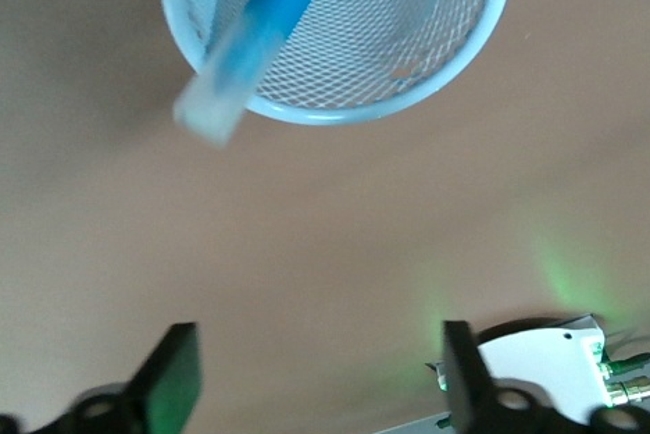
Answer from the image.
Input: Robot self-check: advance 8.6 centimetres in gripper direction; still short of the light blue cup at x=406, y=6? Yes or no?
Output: no
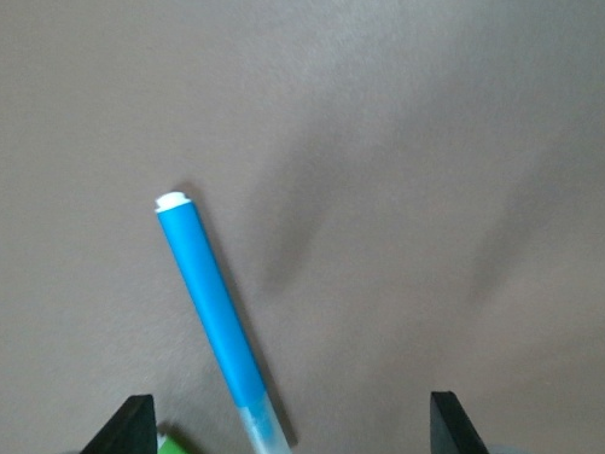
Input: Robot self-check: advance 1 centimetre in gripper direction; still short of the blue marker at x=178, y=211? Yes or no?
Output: yes
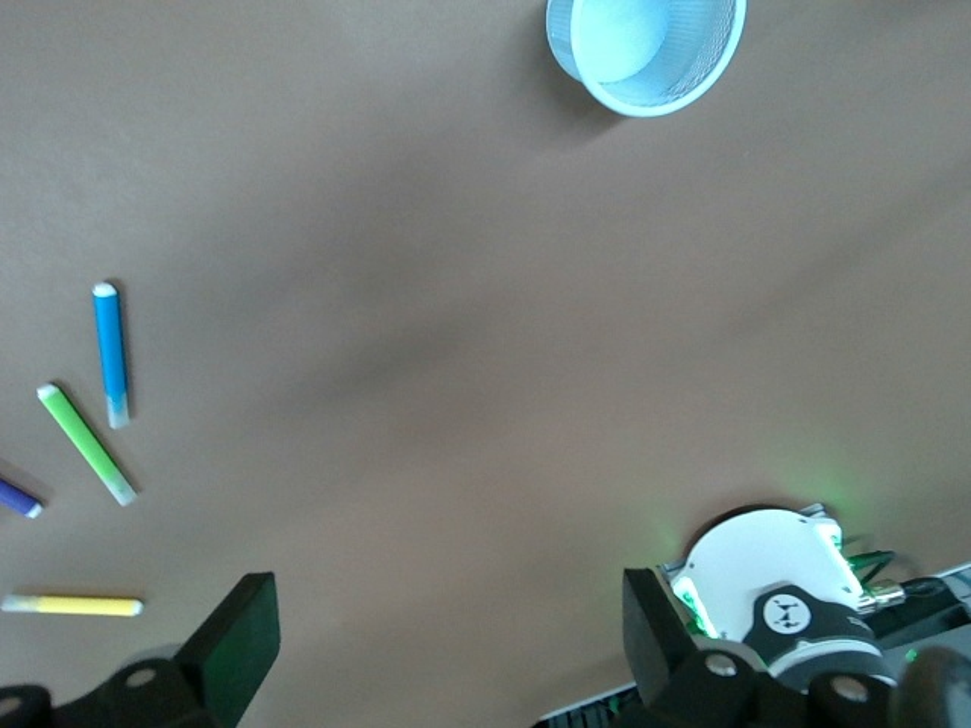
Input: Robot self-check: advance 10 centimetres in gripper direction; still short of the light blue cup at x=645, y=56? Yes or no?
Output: yes
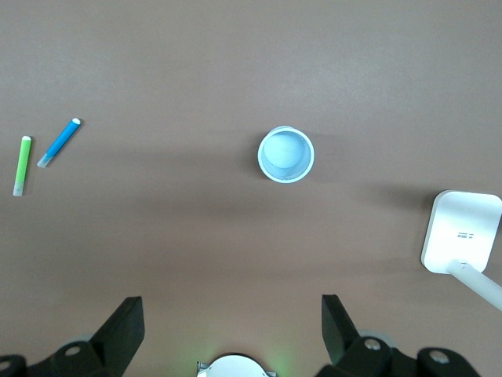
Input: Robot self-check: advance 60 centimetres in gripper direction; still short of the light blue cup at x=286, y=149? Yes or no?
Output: no
